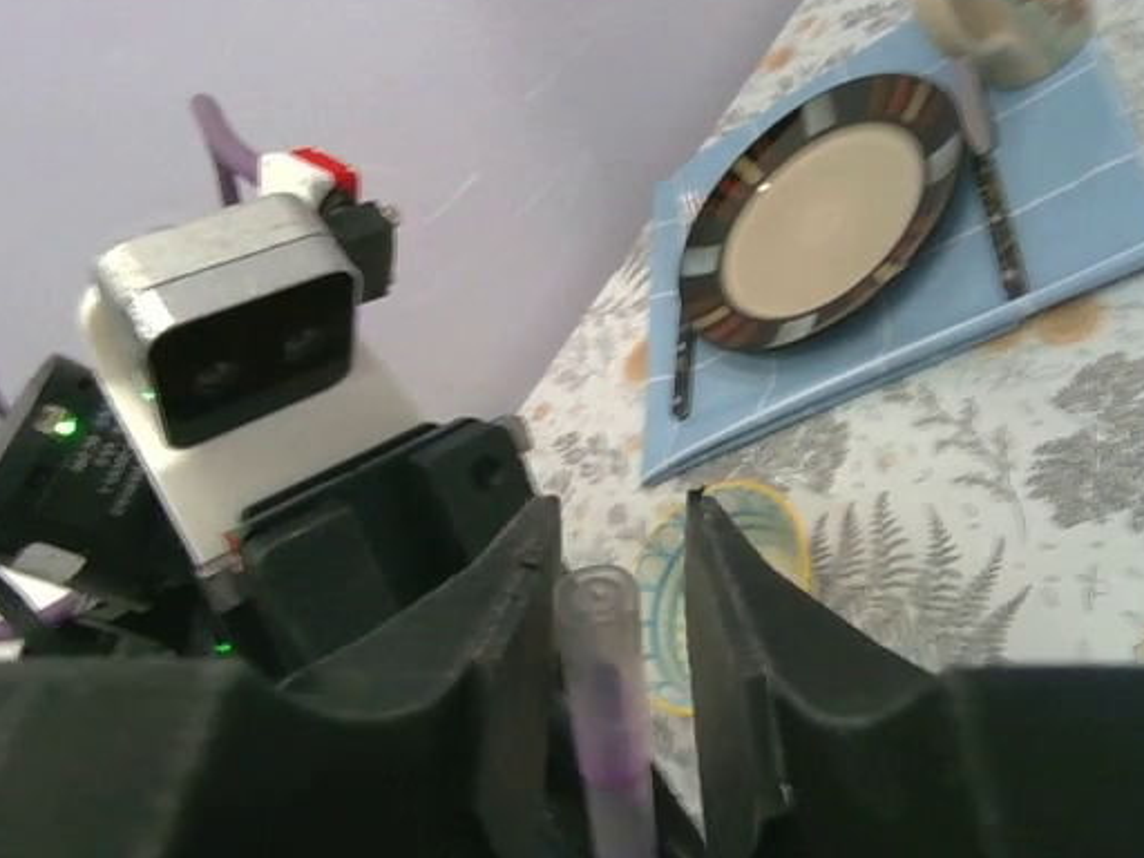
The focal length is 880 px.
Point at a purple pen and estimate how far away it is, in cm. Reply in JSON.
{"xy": [595, 597], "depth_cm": 12.5}
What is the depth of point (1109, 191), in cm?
45.9
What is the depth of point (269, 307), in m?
0.16
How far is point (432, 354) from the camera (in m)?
0.77
